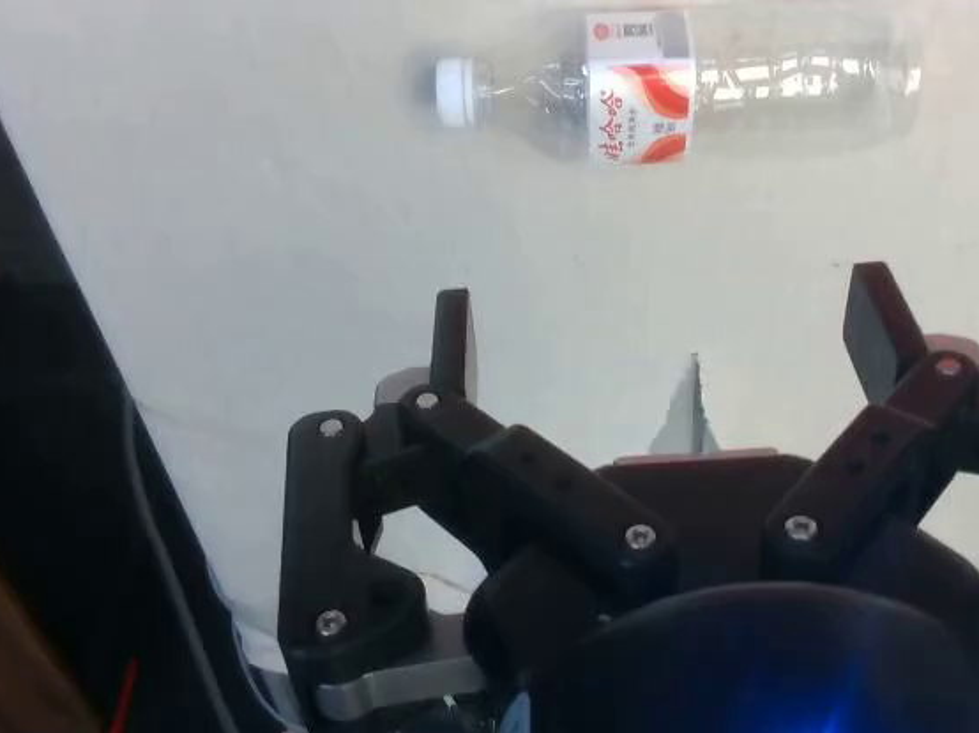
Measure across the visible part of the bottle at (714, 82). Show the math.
Actual size: about 22.6 cm
Opposite edges: (436, 97), (920, 72)
Apparent size = sqrt((920 - 436)^2 + (97 - 72)^2) = 485 px
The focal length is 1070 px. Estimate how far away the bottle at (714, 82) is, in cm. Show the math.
Distance from the camera = focal length * actual size / apparent size = 1070 * 22.6 / 485 = 49.9 cm
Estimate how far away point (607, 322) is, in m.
0.672
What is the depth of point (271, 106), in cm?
56.8
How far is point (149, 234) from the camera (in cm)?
62.8
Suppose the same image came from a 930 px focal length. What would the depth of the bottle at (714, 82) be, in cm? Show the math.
Distance from the camera = focal length * actual size / apparent size = 930 * 22.6 / 485 = 43.3 cm
